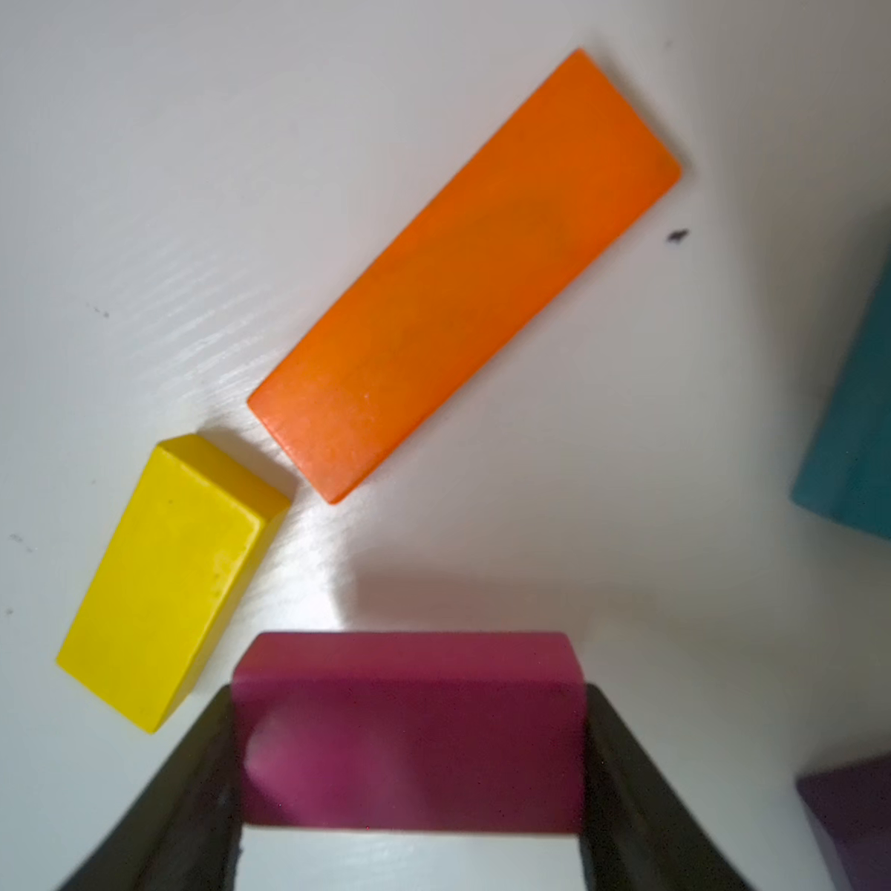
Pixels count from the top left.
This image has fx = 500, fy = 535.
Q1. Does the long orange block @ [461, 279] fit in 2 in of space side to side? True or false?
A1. True

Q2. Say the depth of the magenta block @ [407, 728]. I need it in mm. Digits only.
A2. 87

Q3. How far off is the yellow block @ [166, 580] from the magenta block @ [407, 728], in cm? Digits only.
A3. 5.7

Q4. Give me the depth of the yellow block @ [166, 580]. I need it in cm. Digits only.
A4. 10.5

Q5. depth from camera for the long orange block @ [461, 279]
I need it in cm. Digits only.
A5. 9.2

